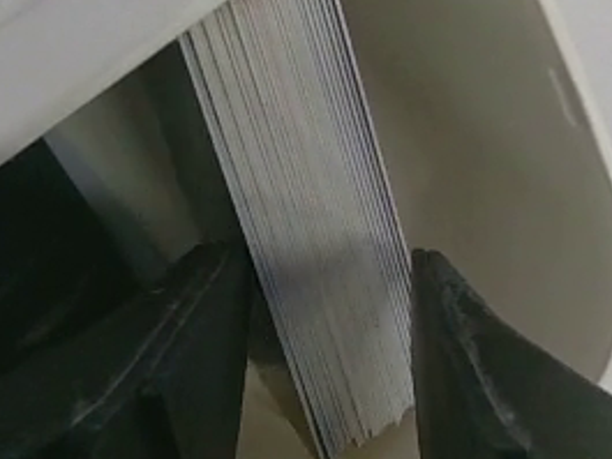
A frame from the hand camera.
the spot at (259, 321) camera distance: 155 millimetres.
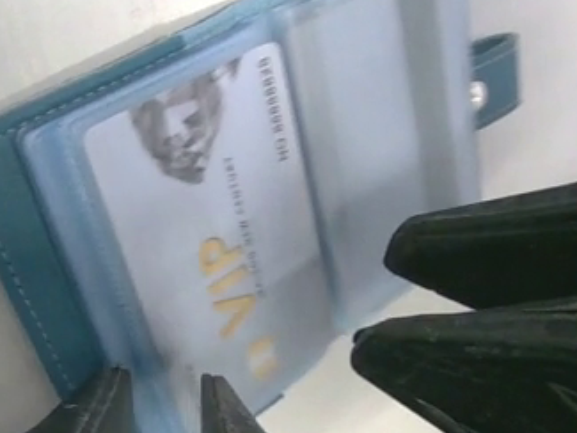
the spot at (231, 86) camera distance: 162 millimetres.
